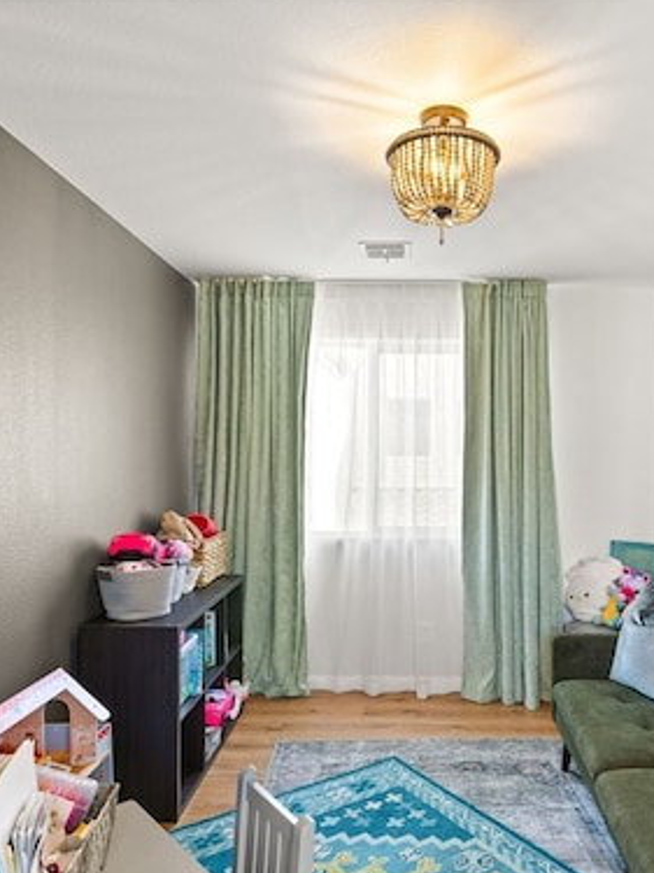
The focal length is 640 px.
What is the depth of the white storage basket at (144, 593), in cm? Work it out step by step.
Edges: (99, 595), (181, 591)
Physical size ≈ 34.5 cm
Size in pixels = √((181 - 99)² + (595 - 591)²) = 82 px
Depth = focal length × physical size / size in pixels = 640 × 34.5 / 82 = 269.3 cm
